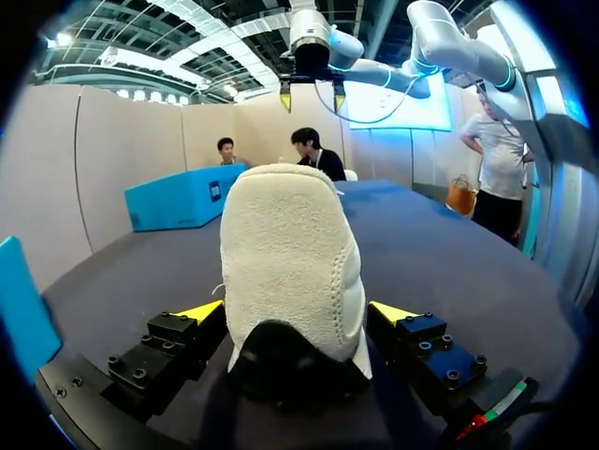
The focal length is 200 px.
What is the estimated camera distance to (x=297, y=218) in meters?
0.070

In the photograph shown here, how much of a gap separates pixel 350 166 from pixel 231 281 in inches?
90.11

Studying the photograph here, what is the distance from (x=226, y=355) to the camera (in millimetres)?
121

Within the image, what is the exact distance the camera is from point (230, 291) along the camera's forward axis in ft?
0.243

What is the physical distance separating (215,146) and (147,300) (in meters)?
2.692

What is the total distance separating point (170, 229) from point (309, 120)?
218.2cm

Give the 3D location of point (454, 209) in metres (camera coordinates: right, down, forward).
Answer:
(1.363, -0.173, 1.326)

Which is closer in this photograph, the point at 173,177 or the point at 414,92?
the point at 173,177

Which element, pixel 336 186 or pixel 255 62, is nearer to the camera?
pixel 336 186

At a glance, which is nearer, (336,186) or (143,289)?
(143,289)

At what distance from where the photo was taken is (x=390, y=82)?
498mm

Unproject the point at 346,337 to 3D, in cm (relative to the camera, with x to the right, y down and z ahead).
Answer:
(1.9, 4.2, 6.8)

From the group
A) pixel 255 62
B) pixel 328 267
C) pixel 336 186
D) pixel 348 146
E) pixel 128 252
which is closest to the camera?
pixel 328 267

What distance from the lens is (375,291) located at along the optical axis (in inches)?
7.14

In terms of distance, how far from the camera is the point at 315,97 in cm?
200.4

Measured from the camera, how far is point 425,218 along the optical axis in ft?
1.189

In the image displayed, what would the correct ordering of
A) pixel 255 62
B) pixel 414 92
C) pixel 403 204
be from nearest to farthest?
pixel 403 204 → pixel 414 92 → pixel 255 62

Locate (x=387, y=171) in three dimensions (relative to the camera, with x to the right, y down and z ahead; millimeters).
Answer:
(1000, -648, 1978)

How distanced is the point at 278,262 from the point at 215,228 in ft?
1.326

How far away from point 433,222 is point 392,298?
0.267 metres

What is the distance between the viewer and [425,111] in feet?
4.302

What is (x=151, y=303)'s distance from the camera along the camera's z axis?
0.174 m

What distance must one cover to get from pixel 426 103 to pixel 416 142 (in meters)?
0.503
